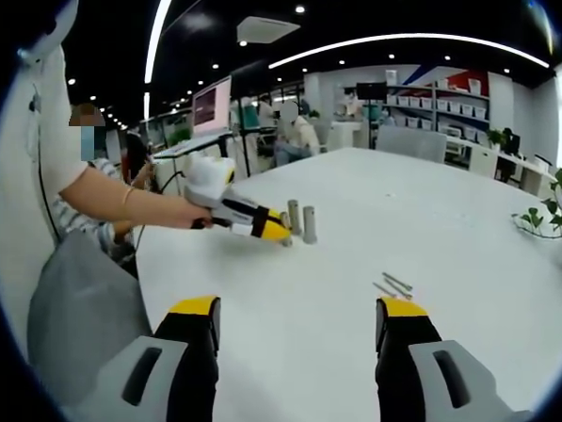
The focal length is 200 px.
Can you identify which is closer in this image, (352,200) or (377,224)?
(377,224)

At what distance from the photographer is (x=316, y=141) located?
2.283m

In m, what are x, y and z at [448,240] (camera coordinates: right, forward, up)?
(0.321, 0.282, -0.057)

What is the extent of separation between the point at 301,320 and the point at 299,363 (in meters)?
0.056

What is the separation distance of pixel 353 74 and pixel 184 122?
4.864 metres

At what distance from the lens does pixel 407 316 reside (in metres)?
0.103

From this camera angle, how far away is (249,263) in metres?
0.317

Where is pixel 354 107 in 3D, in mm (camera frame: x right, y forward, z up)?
(1680, 3986, 2413)

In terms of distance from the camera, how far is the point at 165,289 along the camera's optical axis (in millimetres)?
269

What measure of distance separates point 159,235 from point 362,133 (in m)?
4.154

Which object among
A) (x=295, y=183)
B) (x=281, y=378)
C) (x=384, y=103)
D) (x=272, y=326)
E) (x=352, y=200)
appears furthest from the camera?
(x=384, y=103)

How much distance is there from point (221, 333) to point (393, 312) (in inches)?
7.51

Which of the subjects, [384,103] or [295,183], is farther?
[384,103]

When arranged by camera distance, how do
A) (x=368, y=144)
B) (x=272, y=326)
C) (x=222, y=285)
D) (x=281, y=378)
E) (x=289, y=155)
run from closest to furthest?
(x=281, y=378), (x=272, y=326), (x=222, y=285), (x=289, y=155), (x=368, y=144)

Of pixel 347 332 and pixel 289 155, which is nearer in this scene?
pixel 347 332

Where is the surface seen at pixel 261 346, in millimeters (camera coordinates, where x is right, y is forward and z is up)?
(-24, 184, -149)

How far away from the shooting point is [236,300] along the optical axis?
24.9 cm

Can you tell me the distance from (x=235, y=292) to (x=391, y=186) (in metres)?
0.517

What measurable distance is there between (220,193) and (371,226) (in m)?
0.285

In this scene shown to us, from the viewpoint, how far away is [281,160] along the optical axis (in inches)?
90.01

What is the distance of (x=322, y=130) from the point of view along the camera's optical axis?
2339 mm

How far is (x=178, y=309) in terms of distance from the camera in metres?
0.116

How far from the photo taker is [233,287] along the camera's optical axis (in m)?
0.271
